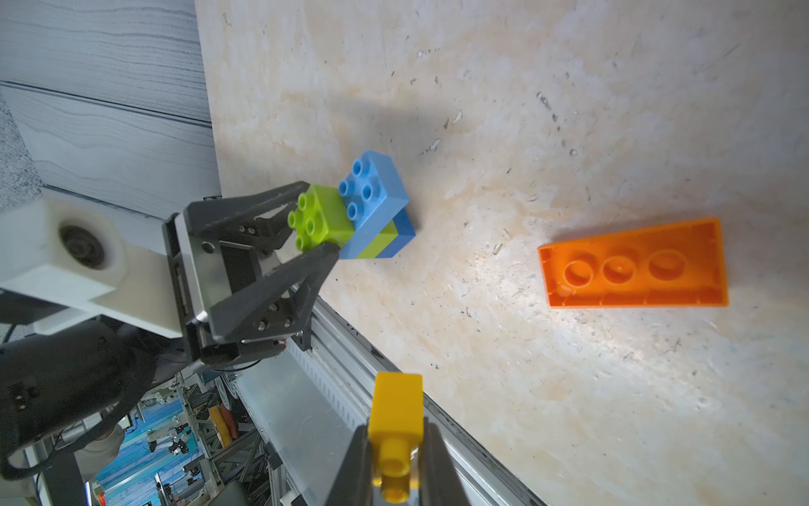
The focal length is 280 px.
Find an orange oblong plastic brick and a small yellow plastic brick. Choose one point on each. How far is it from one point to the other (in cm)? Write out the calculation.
Orange oblong plastic brick: pixel (655, 266), depth ≈ 12.0 cm
Small yellow plastic brick: pixel (397, 408), depth ≈ 8.2 cm
Difference in the image plane ≈ 11.6 cm
Depth difference = 12.0 − 8.2 = 3.8 cm
Straight-line distance = √(difference in the image plane² + depth difference²) = √(11.6² + 3.8²) = 12.2 cm
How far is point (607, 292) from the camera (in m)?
0.135
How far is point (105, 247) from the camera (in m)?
0.125
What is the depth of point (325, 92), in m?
0.258
